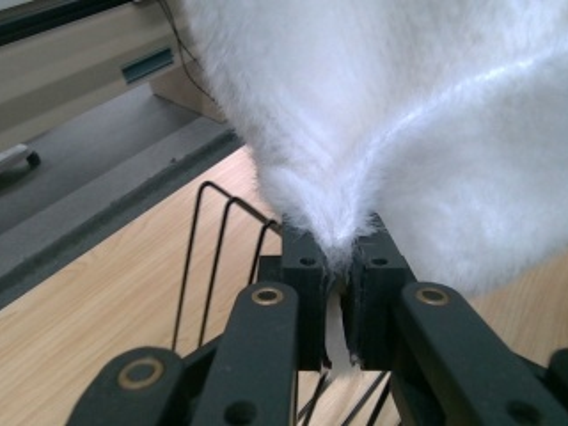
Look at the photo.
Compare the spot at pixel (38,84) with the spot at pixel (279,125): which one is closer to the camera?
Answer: The spot at pixel (279,125).
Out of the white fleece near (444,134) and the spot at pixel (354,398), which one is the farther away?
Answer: The spot at pixel (354,398).
